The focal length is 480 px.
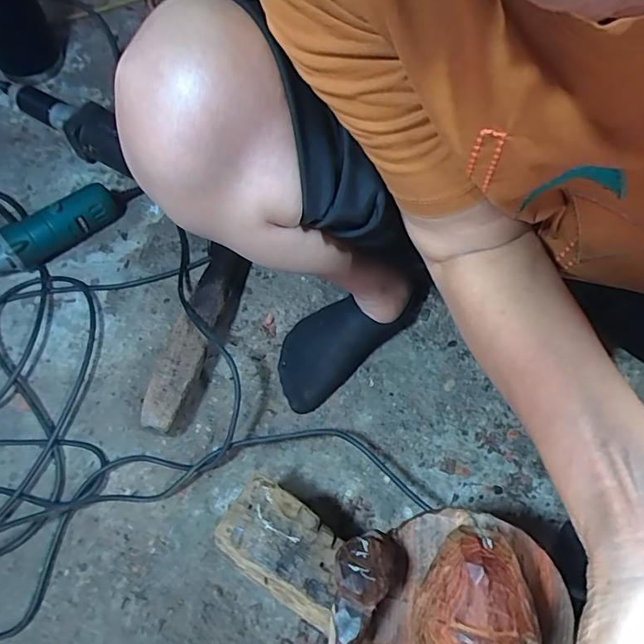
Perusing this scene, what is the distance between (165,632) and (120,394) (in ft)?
0.857

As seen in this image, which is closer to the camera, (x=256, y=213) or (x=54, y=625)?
(x=256, y=213)

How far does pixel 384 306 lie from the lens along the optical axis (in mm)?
537

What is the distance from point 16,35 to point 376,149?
71.4 centimetres

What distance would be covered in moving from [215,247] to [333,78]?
422 millimetres

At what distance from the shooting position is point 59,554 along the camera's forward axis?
1.642ft

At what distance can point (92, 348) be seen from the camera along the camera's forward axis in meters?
0.582

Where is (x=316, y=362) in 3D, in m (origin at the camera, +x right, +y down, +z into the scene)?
(-0.007, 0.046, 0.554)

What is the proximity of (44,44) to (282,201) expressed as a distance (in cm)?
72.3

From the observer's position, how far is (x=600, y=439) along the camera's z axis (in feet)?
0.771

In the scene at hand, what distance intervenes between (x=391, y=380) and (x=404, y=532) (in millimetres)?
235

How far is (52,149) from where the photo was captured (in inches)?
28.05

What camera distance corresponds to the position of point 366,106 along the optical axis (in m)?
0.229

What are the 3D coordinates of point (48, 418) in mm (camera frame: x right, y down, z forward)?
(-327, 115, 559)

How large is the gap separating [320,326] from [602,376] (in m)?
0.351

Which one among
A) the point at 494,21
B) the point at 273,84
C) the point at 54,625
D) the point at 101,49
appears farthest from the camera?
the point at 101,49

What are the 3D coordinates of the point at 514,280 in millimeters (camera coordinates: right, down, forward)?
(118, -25, 303)

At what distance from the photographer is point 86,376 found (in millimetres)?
571

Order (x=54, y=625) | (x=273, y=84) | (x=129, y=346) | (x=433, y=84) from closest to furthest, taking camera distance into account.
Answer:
(x=433, y=84)
(x=273, y=84)
(x=54, y=625)
(x=129, y=346)

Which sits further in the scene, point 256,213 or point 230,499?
point 230,499

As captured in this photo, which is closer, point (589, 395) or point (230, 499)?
point (589, 395)

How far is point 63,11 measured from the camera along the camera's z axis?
0.802 metres

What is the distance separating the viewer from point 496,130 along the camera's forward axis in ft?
0.719
